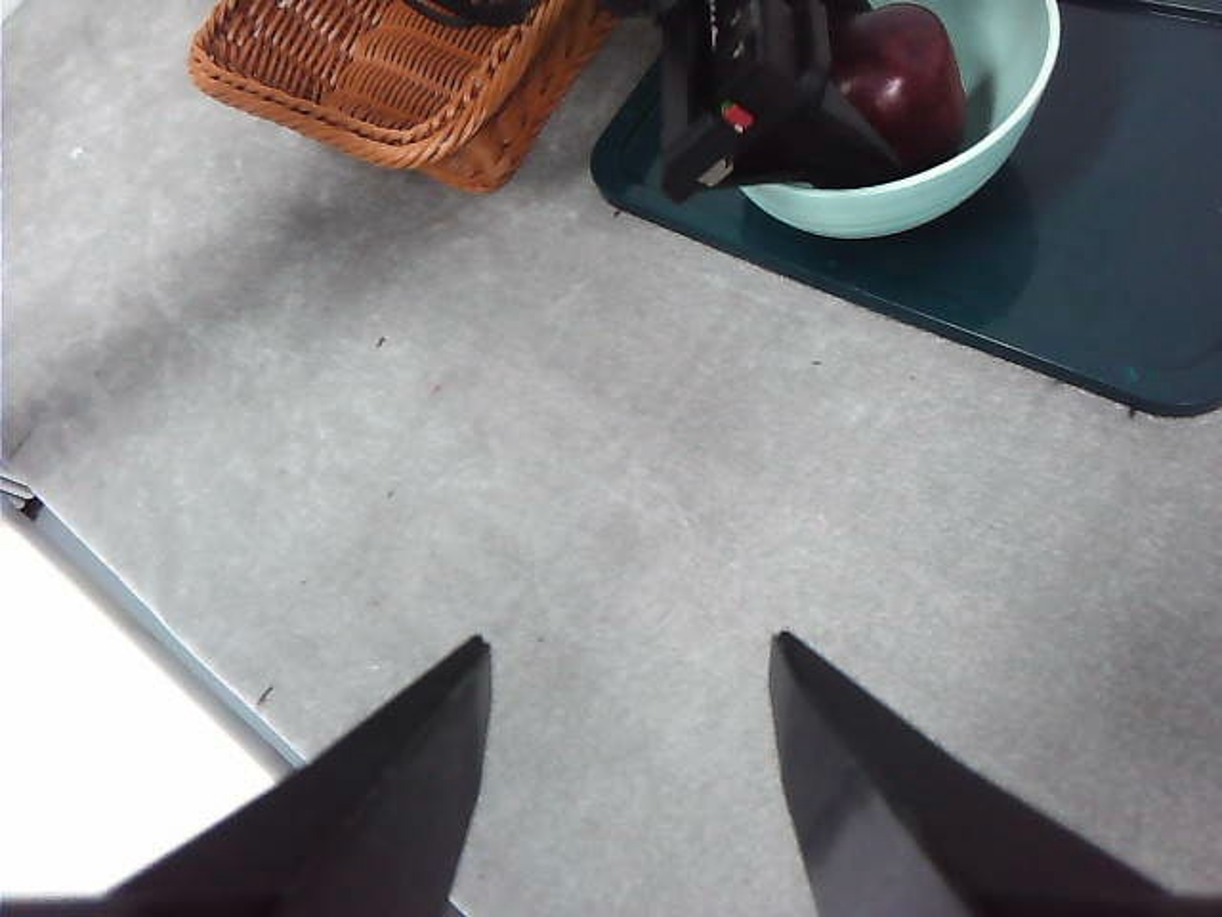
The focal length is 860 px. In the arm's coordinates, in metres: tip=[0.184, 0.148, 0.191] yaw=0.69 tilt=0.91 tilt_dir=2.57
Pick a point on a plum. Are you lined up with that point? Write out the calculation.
Plum: pixel (909, 77)
Going straight down, the gripper lands at: (824, 792)
Gap right in the picture ≈ 0.058 m
Gap up in the picture ≈ 0.209 m
Picture right, in the arm's axes = (cos(yaw), sin(yaw)) = (cos(0.69), sin(0.69)) = (0.771, 0.637)
Picture up, in the arm's axes = (-sin(yaw), cos(yaw)) = (-0.637, 0.771)
Move = gap right × picture right + gap up × picture up = 0.058 × (0.771, 0.637) + 0.209 × (-0.637, 0.771) = (-0.088, 0.198) m
New position = tip + move = (0.184, 0.148) + (-0.088, 0.198) = (0.096, 0.346) m
Distance to move = √((-0.088)² + 0.198²) = 0.217 m
Lined up (within 0.02 m)? 0.217 ≥ 0.02, so no
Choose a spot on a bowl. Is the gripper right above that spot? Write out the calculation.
Bowl: pixel (957, 172)
Going straight down, the gripper lands at: (824, 792)
Gap right in the picture ≈ 0.067 m
Gap up in the picture ≈ 0.172 m
Picture right, in the arm's axes = (cos(yaw), sin(yaw)) = (cos(0.69), sin(0.69)) = (0.771, 0.637)
Picture up, in the arm's axes = (-sin(yaw), cos(yaw)) = (-0.637, 0.771)
Move = gap right × picture right + gap up × picture up = 0.067 × (0.771, 0.637) + 0.172 × (-0.637, 0.771) = (-0.058, 0.175) m
New position = tip + move = (0.184, 0.148) + (-0.058, 0.175) = (0.126, 0.323) m
Distance to move = √((-0.058)² + 0.175²) = 0.184 m
Lined up (within 0.02 m)? 0.184 ≥ 0.02, so no
